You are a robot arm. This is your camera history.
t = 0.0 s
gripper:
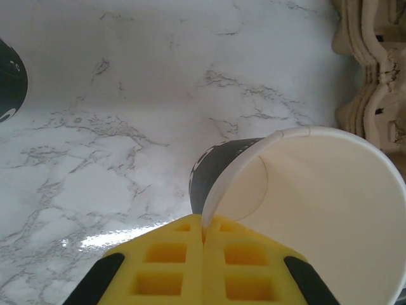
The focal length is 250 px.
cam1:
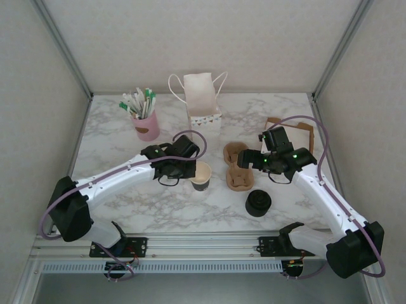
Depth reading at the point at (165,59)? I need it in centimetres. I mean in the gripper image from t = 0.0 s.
19.8 cm
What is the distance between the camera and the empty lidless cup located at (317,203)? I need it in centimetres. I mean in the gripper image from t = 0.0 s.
13.6 cm
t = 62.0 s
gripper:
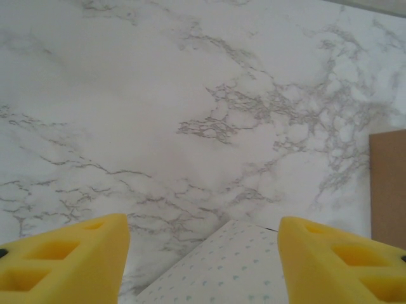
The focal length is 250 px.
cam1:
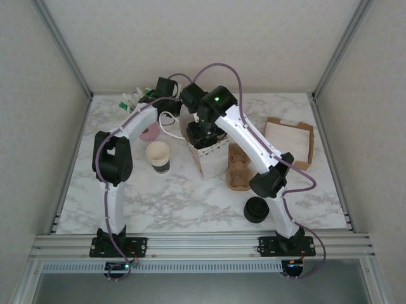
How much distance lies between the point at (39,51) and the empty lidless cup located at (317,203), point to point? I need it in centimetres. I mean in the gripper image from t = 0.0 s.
21.1 cm
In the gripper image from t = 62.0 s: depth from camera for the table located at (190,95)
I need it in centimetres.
24.5 cm
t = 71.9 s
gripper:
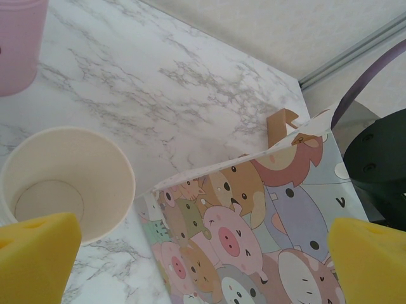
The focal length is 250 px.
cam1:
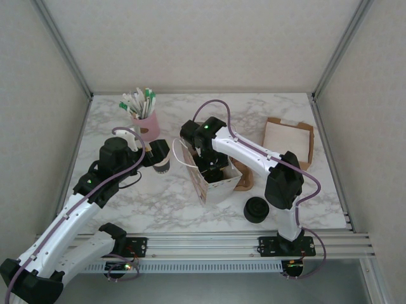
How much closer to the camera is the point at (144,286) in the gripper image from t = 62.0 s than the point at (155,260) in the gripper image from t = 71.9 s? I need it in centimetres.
12.6 cm
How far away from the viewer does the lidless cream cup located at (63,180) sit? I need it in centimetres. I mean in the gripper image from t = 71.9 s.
26.4 cm
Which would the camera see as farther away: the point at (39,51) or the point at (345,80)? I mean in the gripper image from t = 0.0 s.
the point at (345,80)
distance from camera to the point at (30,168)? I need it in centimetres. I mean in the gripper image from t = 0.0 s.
18.6 cm
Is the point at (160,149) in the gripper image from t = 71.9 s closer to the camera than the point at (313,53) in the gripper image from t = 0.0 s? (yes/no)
no
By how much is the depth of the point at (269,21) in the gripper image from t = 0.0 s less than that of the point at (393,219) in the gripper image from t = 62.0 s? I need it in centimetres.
11.6 cm
